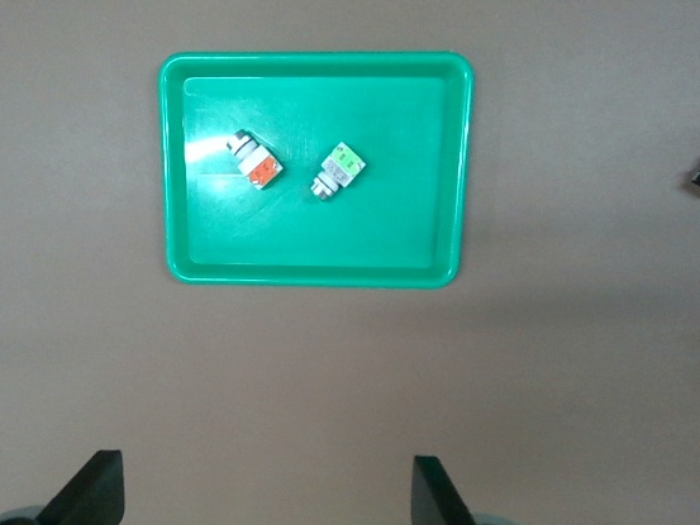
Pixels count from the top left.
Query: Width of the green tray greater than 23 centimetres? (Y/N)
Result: Y
